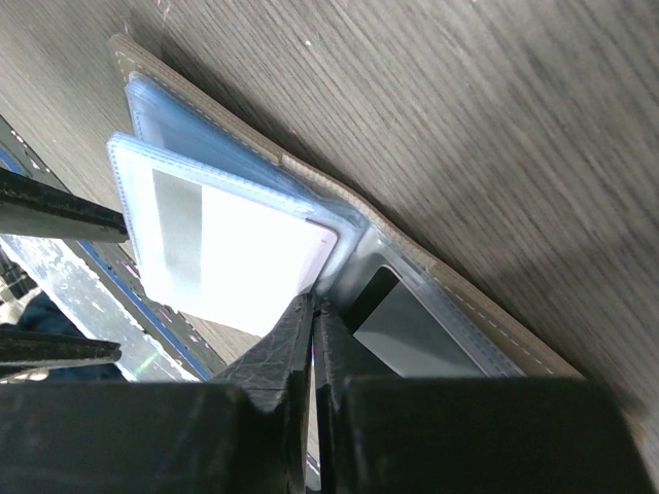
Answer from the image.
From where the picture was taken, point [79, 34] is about 142 millimetres away.
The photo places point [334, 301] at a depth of 132 millimetres.
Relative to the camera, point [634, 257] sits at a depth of 74 millimetres.
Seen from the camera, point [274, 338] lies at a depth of 105 millimetres.
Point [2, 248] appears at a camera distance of 673 millimetres.
